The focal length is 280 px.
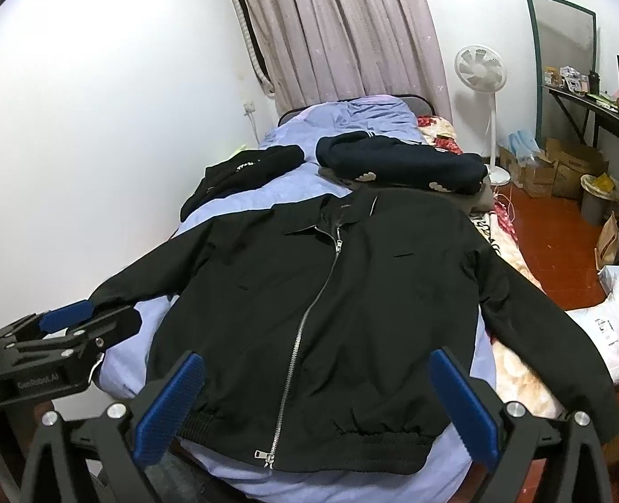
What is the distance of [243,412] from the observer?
0.301 m

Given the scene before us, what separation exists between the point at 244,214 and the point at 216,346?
1.106 feet

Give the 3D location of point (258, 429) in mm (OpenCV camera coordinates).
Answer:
(-68, 227, 298)

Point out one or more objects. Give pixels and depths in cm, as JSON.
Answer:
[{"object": "lilac sheet", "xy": [350, 493], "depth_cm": 23.7}, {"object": "black zip-up jacket", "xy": [350, 299], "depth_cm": 38.8}]

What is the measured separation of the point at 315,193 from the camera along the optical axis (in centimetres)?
79.3

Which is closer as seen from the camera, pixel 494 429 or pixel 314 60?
pixel 494 429

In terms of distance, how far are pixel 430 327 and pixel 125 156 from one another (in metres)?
1.049

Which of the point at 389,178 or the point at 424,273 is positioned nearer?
the point at 424,273

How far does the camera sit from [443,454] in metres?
0.233

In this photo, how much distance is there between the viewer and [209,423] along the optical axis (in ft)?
0.932

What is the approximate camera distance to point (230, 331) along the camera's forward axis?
42.2 centimetres

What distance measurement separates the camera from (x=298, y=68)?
160.3 centimetres

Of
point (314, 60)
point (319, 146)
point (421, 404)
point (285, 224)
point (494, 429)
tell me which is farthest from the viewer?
point (314, 60)

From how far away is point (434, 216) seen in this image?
20.59 inches

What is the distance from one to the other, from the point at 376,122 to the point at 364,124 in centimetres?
6.3

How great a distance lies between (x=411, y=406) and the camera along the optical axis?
24.1 cm

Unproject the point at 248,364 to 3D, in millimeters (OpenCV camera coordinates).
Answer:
(-82, 148, 338)

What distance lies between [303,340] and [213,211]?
504 mm
